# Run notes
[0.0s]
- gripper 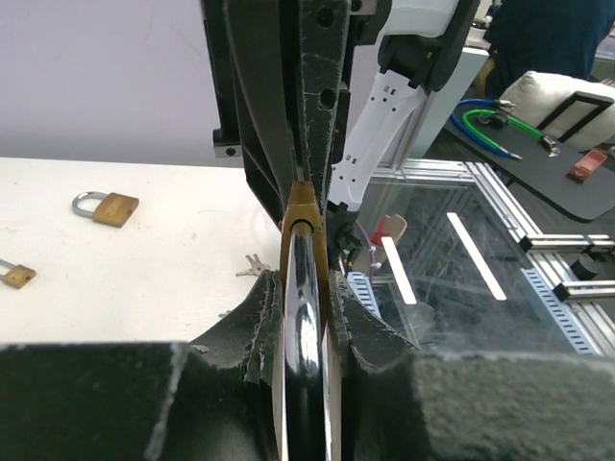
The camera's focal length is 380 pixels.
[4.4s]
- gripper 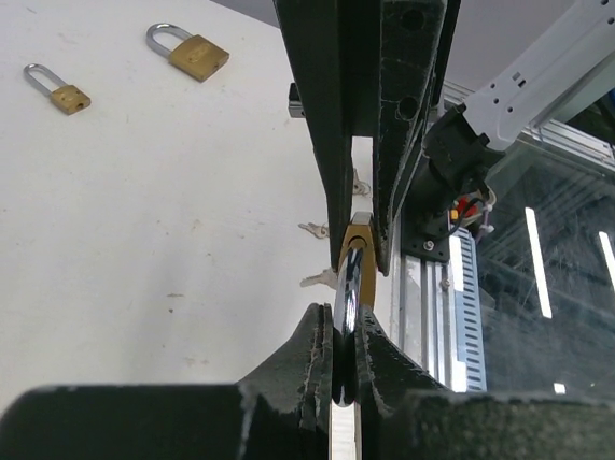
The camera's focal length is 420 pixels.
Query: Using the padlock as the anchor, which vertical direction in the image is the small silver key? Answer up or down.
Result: down
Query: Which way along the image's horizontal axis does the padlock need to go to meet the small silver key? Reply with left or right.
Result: right
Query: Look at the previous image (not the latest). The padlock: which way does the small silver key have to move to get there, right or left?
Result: left
